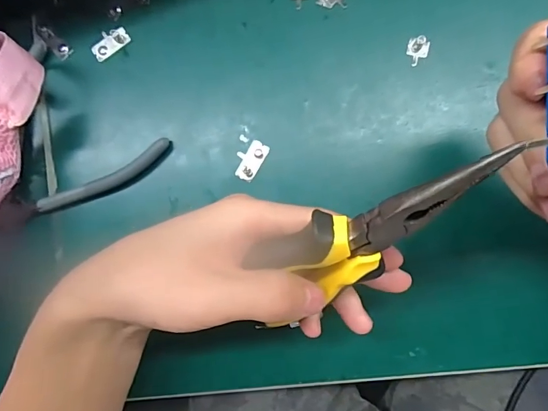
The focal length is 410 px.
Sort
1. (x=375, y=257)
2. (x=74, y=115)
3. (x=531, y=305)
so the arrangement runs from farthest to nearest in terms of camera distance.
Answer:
(x=74, y=115)
(x=531, y=305)
(x=375, y=257)

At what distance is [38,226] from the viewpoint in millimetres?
308

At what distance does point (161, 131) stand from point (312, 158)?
0.112 metres

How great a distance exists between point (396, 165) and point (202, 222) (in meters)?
0.162

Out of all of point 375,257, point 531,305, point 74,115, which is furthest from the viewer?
point 74,115

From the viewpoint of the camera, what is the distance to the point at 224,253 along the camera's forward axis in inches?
7.23

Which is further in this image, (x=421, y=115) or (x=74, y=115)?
(x=74, y=115)

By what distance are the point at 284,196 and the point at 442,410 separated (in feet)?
0.916

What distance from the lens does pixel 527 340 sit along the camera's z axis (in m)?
0.279

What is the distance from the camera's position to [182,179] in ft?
1.008

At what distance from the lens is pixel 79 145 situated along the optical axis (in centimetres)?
32.5

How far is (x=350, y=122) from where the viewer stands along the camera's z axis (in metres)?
0.299

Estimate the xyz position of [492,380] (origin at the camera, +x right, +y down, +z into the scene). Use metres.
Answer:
(0.200, 0.160, 0.369)

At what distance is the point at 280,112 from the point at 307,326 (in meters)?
0.154

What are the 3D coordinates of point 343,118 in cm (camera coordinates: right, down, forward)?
(5.0, -6.3, 29.9)

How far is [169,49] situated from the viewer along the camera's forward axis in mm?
313

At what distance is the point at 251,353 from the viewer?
302mm

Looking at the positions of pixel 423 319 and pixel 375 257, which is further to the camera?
pixel 423 319

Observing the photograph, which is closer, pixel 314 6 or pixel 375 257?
pixel 375 257

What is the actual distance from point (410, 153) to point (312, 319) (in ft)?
0.469

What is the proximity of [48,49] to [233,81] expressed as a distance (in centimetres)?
14.1

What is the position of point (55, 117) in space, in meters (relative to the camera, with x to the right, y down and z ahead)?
(-0.166, -0.066, 0.322)

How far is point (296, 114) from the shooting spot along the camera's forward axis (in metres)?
0.300
